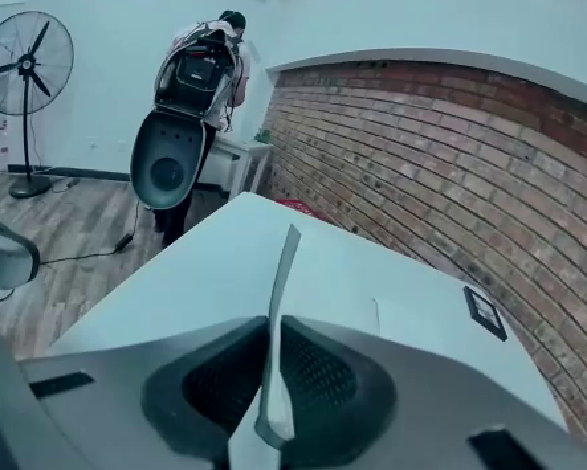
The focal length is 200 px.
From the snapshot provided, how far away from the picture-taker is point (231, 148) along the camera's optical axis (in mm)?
1124

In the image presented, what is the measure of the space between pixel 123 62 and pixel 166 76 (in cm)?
113.1

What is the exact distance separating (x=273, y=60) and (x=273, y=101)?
15.04 inches

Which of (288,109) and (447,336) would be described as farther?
(288,109)

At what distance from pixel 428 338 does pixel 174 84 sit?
1.258 meters

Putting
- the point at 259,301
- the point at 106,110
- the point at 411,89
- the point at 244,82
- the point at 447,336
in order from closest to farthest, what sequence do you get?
the point at 259,301
the point at 447,336
the point at 411,89
the point at 244,82
the point at 106,110

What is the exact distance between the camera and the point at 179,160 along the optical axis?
0.848 m

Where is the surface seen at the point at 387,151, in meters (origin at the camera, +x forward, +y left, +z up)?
(0.808, -0.425, 0.365)

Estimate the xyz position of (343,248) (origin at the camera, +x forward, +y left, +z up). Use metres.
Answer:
(0.407, -0.103, -0.028)

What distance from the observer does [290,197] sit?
138.3 centimetres

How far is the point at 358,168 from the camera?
36.94 inches

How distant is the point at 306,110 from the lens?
1.268 metres

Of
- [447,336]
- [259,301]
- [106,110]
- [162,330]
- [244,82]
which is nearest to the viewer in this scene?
[162,330]

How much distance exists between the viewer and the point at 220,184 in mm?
2057

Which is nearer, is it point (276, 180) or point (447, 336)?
point (447, 336)

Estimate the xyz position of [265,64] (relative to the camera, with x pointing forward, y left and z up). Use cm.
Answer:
(149.8, 23.7, 161.8)

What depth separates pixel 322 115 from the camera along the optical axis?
1137 mm

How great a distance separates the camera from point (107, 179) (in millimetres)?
1455

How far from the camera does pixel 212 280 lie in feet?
0.703

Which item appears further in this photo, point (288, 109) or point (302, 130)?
point (288, 109)

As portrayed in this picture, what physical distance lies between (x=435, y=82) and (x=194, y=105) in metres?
1.103

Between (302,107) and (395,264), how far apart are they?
1.336m

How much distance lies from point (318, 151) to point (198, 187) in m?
1.438
